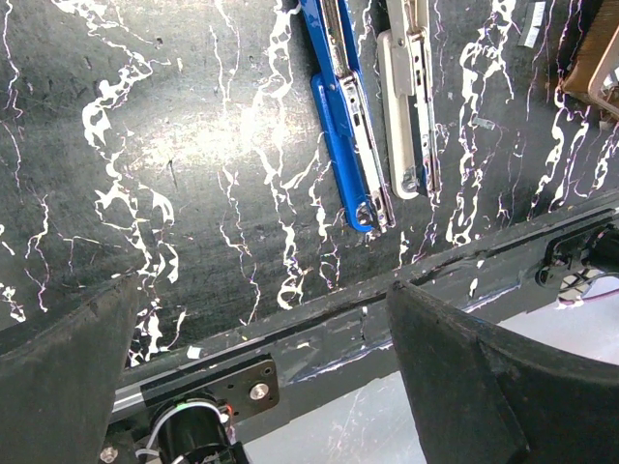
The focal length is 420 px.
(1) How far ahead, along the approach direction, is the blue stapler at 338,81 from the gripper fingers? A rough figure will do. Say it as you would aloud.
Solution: Twenty centimetres
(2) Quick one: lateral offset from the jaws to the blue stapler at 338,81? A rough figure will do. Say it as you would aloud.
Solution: Right: five centimetres
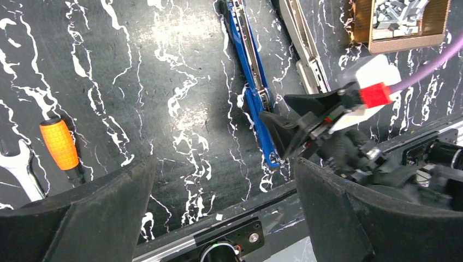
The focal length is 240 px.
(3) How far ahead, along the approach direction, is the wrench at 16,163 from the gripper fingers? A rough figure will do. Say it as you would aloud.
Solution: Seven centimetres
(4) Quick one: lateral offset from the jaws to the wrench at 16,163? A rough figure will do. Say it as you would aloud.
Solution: Left: twenty-six centimetres
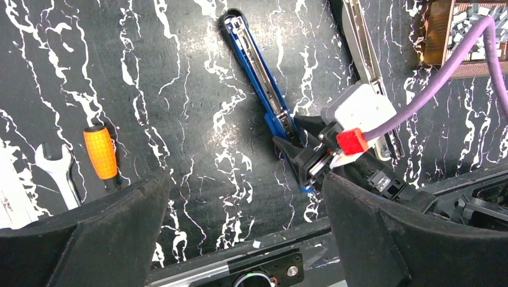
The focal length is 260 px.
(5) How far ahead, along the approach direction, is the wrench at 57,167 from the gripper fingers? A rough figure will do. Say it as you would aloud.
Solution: Nine centimetres
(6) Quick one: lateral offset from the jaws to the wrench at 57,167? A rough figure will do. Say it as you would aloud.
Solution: Left: twenty-three centimetres
